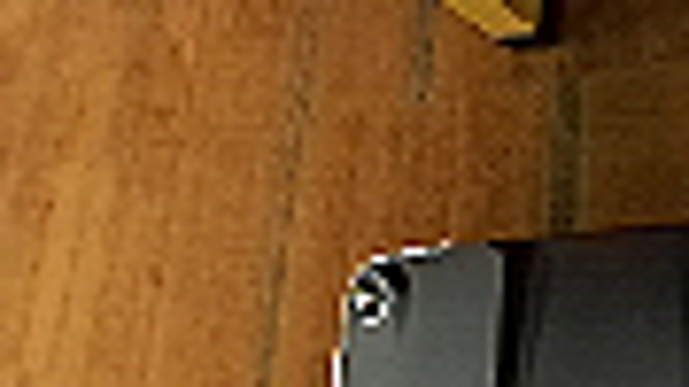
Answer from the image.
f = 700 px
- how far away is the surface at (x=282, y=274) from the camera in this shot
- 1.420 m.
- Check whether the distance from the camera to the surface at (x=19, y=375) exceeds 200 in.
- No.
